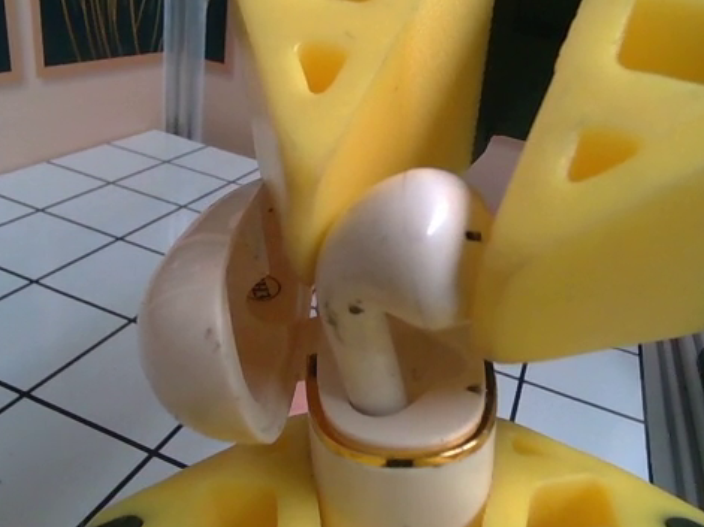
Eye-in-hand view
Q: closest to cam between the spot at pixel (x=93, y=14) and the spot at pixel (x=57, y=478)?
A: the spot at pixel (x=57, y=478)
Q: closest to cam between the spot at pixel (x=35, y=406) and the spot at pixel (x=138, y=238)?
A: the spot at pixel (x=35, y=406)
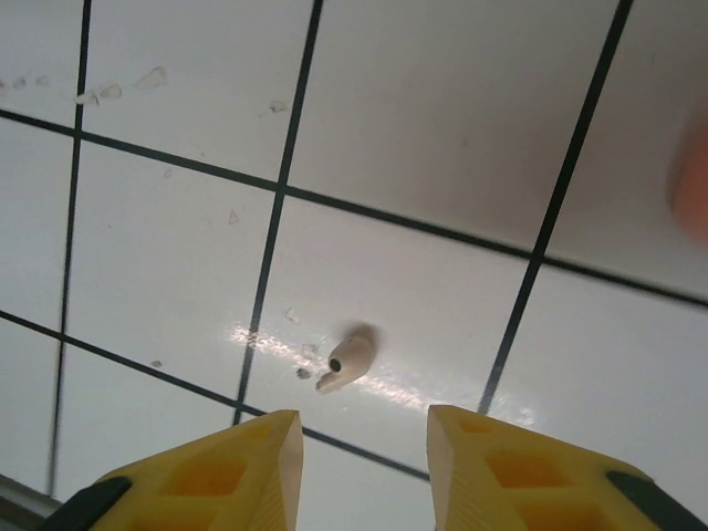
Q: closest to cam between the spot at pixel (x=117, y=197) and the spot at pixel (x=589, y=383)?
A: the spot at pixel (x=589, y=383)
